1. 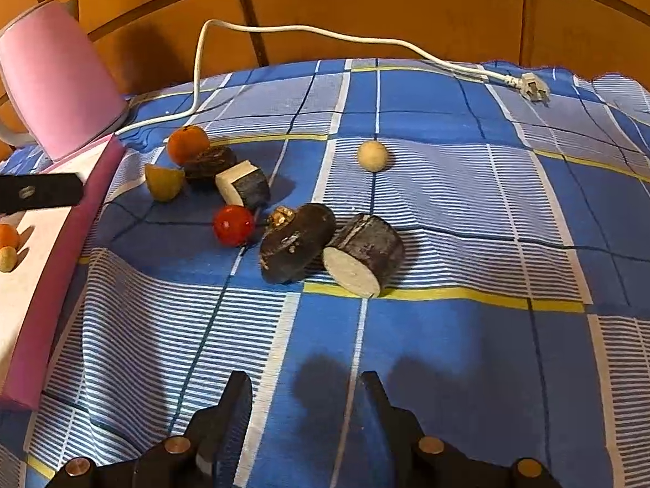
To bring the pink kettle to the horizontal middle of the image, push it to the right.
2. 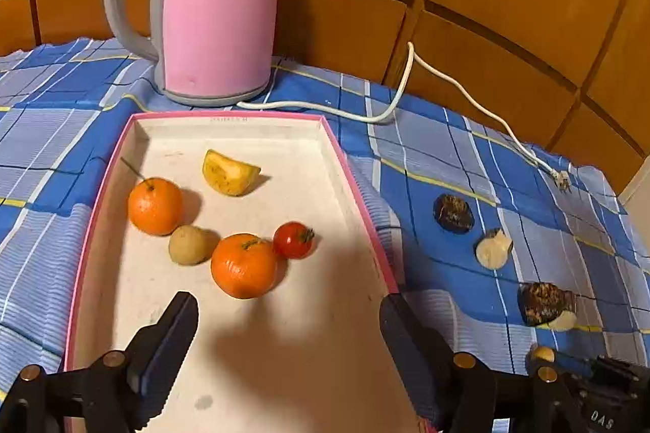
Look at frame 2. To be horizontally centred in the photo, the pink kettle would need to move right.
